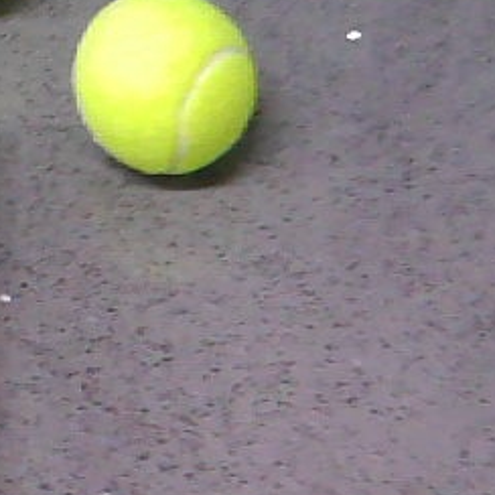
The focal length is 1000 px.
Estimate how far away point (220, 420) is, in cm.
33.0
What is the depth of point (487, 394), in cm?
34.1
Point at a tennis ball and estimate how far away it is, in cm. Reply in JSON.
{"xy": [163, 76], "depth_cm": 34.6}
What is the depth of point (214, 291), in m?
0.361
